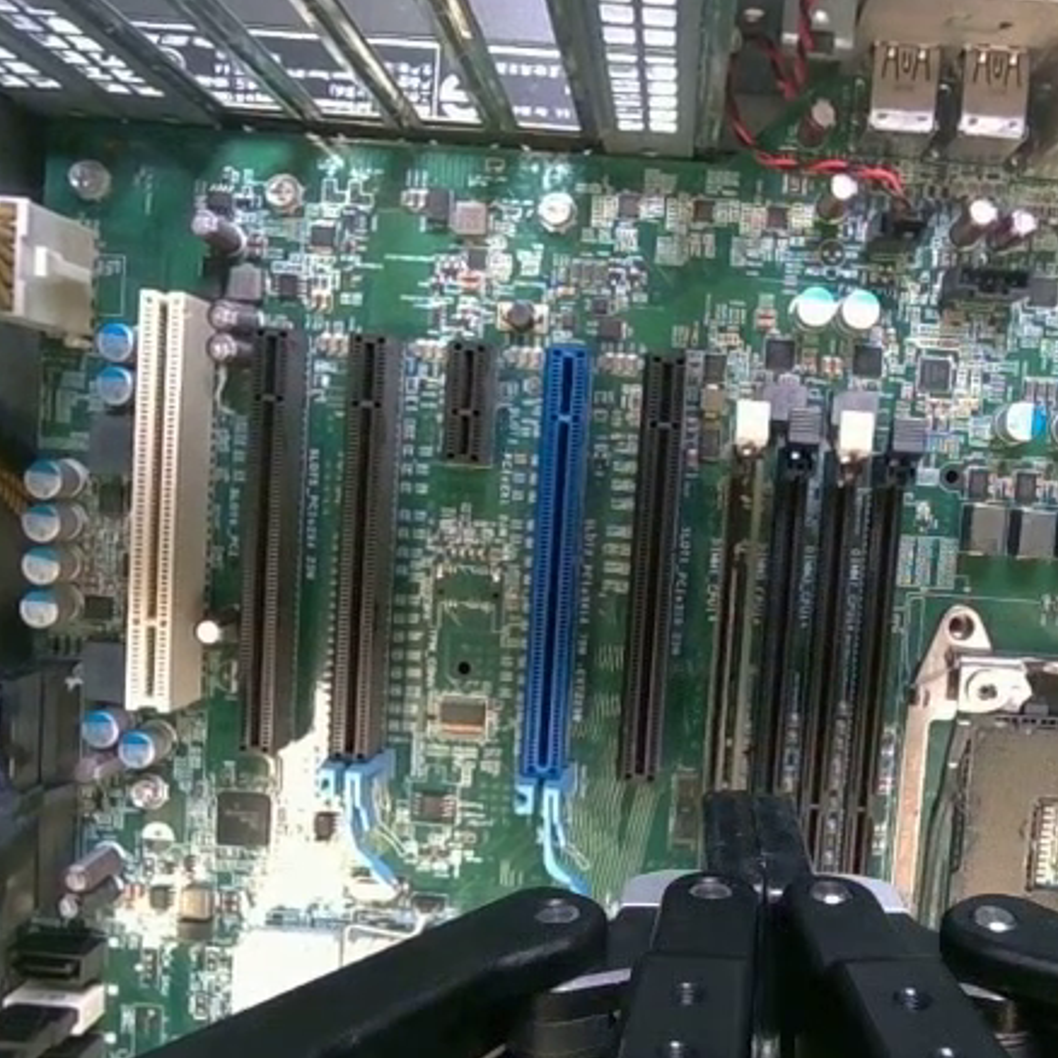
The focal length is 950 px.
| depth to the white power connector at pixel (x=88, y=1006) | 20.4cm |
